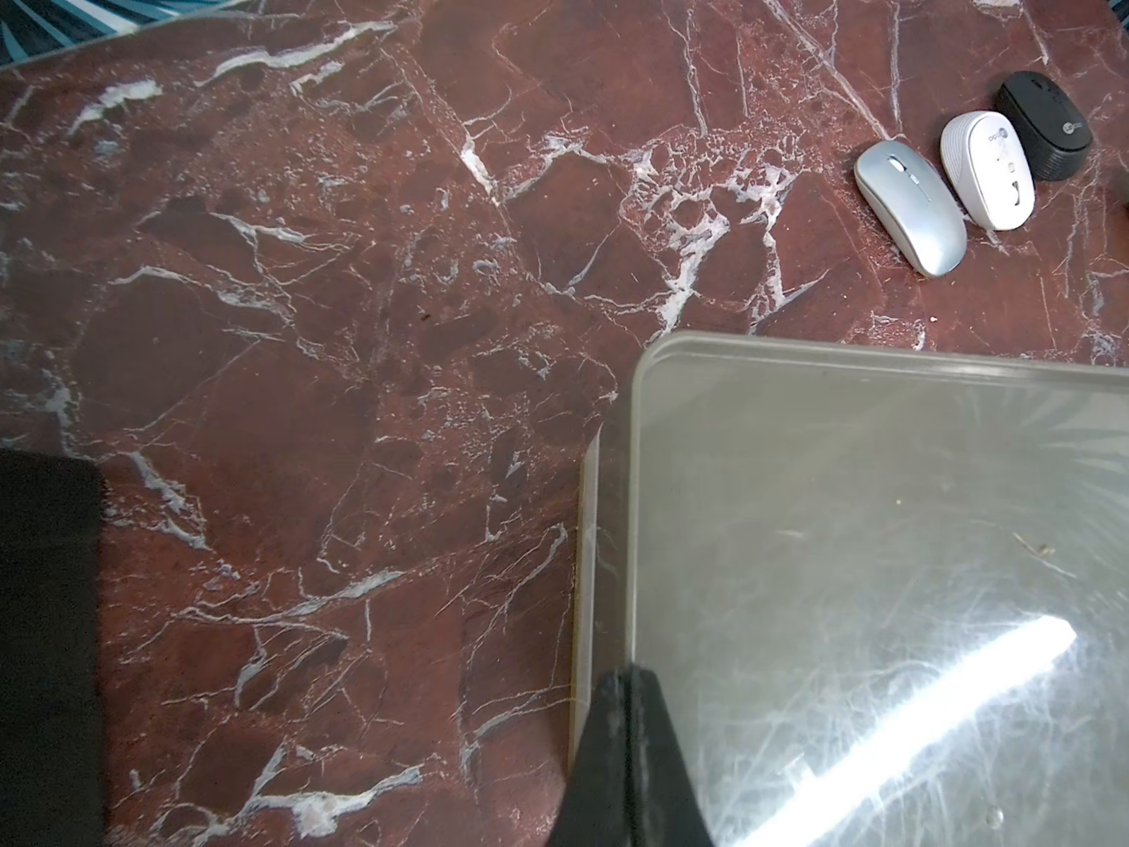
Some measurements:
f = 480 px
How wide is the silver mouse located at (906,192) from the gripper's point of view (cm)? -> Around 6 centimeters.
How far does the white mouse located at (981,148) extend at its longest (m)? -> Around 0.10 meters.
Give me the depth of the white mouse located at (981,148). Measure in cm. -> Around 38 centimeters.
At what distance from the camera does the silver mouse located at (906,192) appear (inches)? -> Around 14 inches.
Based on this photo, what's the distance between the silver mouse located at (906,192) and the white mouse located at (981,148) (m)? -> Around 0.08 meters.
